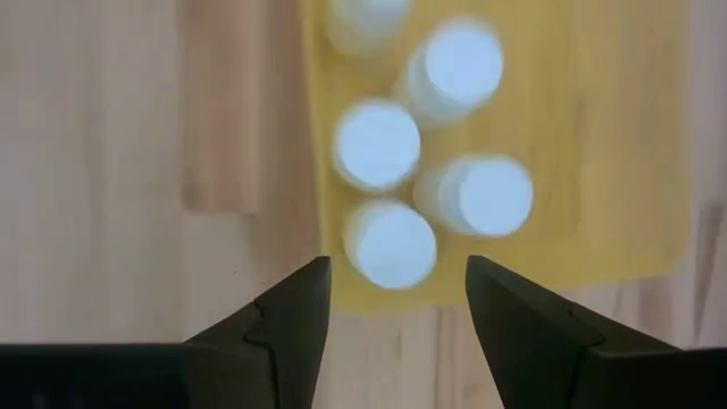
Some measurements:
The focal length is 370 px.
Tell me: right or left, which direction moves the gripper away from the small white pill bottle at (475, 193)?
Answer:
left
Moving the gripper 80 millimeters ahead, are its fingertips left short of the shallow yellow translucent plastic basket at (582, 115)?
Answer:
yes
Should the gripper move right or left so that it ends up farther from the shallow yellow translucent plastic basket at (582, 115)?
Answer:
left
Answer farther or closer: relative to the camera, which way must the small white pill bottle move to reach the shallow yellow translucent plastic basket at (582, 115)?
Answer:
farther
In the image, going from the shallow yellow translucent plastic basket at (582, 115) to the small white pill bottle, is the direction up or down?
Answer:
down
